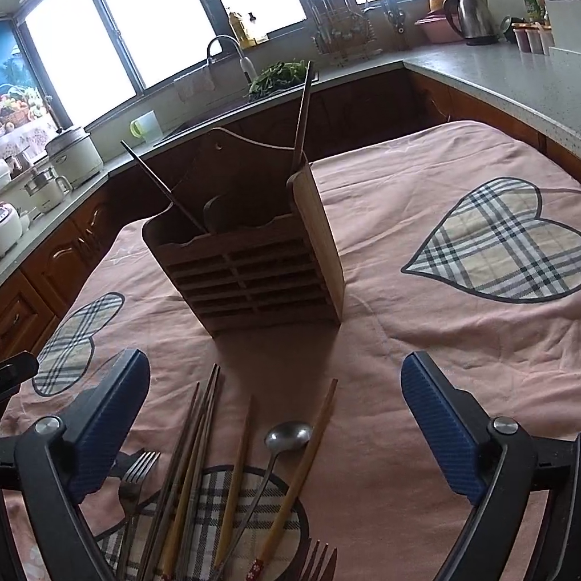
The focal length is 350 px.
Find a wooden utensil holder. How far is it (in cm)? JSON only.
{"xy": [254, 259], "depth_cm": 28.8}
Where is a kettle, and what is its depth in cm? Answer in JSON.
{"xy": [474, 16], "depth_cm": 97.8}
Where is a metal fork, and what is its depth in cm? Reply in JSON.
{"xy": [134, 479], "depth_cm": 23.9}
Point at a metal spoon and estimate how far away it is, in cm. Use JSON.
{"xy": [287, 436], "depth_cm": 23.2}
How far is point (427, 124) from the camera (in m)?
1.14
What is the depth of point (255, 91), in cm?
153.1
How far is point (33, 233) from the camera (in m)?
1.20
